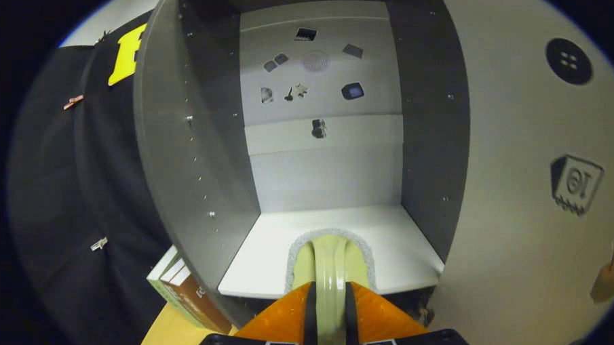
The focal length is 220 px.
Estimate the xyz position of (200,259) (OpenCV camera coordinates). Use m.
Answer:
(-0.162, 0.142, 0.279)

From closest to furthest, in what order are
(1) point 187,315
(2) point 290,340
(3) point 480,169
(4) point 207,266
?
(2) point 290,340 → (3) point 480,169 → (4) point 207,266 → (1) point 187,315

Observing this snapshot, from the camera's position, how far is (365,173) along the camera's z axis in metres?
0.522

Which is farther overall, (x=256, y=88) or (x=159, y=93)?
(x=256, y=88)

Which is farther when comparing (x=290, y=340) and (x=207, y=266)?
(x=207, y=266)

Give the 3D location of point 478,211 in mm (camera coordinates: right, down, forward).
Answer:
(184, 44, 184)

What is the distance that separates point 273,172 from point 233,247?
23.4cm

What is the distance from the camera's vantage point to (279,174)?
546 millimetres

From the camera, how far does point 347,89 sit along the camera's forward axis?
18.45 inches

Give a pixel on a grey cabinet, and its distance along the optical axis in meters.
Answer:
[197,164], 0.319 meters

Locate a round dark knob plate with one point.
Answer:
(568,61)

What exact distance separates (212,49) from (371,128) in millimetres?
395

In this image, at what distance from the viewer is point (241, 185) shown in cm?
47.8

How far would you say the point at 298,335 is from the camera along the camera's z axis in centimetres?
7.5

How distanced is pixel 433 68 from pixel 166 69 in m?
0.390

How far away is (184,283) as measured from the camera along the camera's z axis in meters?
0.369

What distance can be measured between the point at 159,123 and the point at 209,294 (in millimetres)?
292

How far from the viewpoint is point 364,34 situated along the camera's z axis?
1.367 feet

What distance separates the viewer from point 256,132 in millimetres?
518
